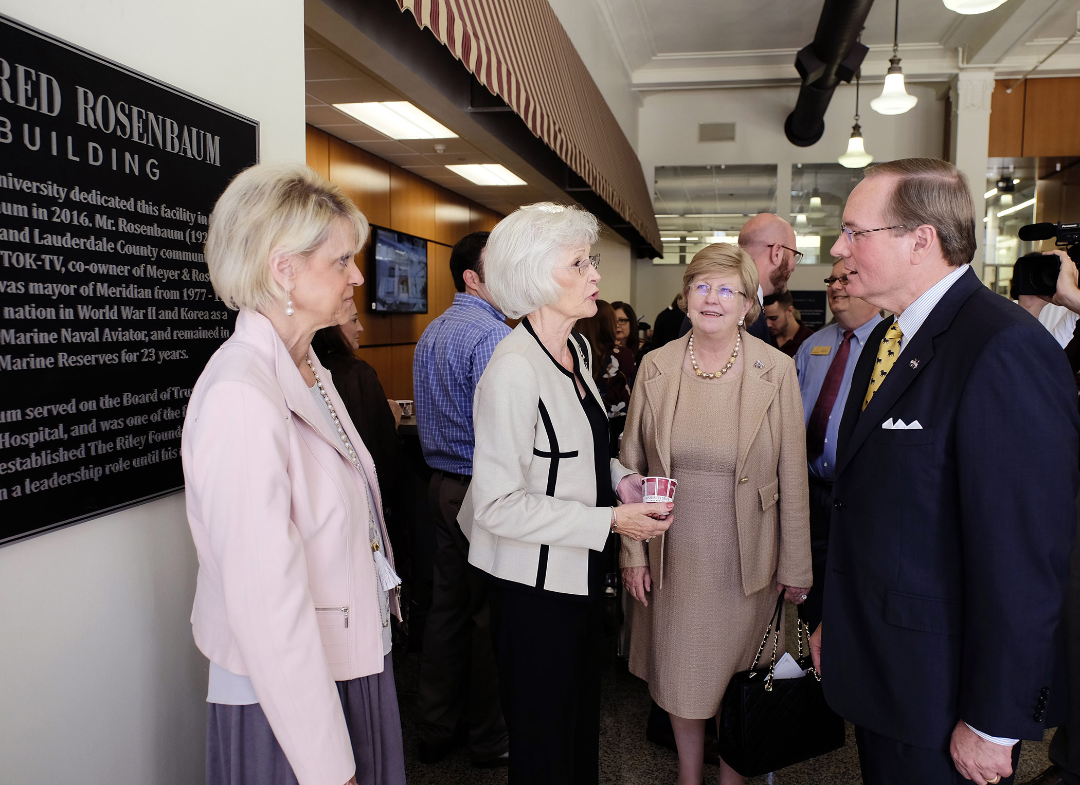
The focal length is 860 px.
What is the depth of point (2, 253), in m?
1.05
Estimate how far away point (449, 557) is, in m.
2.22
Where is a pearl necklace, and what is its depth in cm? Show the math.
Pixel: (379, 558)
Opposite edges: (310, 360), (388, 623)
Size in pixels = sqrt((388 - 310)**2 + (623 - 360)**2) = 274 px
Actual size ~ 42.5 cm
Depth = focal length * actual size / size in pixels = 860 * 42.5 / 274 = 133.4 cm
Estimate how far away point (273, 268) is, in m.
1.21
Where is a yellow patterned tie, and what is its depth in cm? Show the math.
Pixel: (883, 360)
Opposite edges: (864, 411), (898, 324)
Size in pixels = sqrt((898 - 864)**2 + (411 - 324)**2) = 93 px
Actual size ~ 16.4 cm
Depth = focal length * actual size / size in pixels = 860 * 16.4 / 93 = 151.7 cm
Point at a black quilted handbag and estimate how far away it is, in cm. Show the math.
Pixel: (775, 713)
Opposite edges: (762, 773), (782, 594)
Size in pixels = sqrt((782 - 762)**2 + (773 - 594)**2) = 180 px
Actual size ~ 36.9 cm
Depth = focal length * actual size / size in pixels = 860 * 36.9 / 180 = 176.3 cm
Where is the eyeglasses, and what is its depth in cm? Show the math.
Pixel: (865, 231)
Opposite edges: (844, 234), (906, 227)
Size in pixels = sqrt((906 - 844)**2 + (234 - 227)**2) = 62 px
Actual size ~ 10.5 cm
Depth = focal length * actual size / size in pixels = 860 * 10.5 / 62 = 145.6 cm
